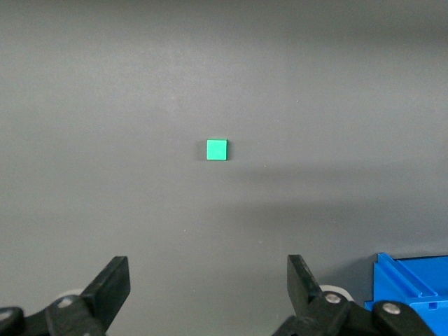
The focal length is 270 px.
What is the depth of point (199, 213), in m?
0.544
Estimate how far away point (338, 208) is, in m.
0.540
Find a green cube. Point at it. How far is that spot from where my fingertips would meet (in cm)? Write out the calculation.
Where the fingertips would meet: pixel (209, 273), depth ≈ 16.4 cm
Green cube: pixel (217, 146), depth ≈ 50.0 cm
Forward = object depth - fingertip depth = 50.0 - 16.4 = 33.6 cm
Right of the fingertips ≈ -0.6 cm
Down from the fingertips ≈ -10.7 cm
Straight-line distance = √(forward² + right² + down²) = √(33.6² + (-0.6)² + (-10.7)²) = 35.3 cm
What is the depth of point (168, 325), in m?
0.597
